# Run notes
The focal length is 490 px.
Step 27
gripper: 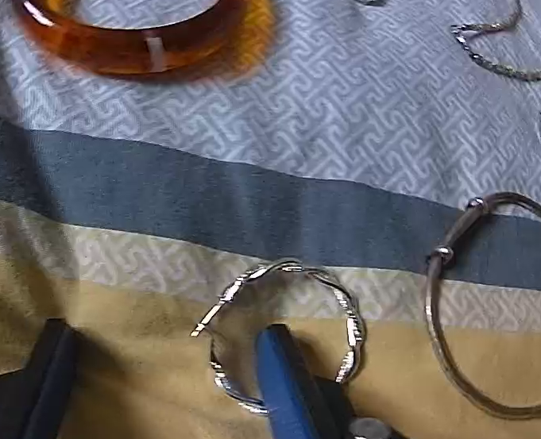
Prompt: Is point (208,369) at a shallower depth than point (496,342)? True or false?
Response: true

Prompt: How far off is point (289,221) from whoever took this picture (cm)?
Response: about 11.9 cm

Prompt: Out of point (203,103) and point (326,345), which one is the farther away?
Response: point (203,103)

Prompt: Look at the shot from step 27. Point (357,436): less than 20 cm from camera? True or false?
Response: true

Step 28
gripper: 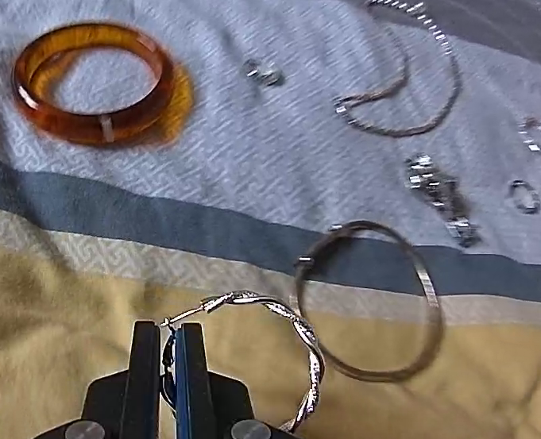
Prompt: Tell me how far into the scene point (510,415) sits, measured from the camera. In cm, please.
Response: about 18.3 cm

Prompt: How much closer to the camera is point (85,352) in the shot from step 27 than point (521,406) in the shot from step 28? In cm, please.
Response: 9.6 cm

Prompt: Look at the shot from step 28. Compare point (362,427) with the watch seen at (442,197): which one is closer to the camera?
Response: point (362,427)

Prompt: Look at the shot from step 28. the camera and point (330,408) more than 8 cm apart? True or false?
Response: true

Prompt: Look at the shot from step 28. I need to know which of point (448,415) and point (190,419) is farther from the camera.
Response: point (448,415)

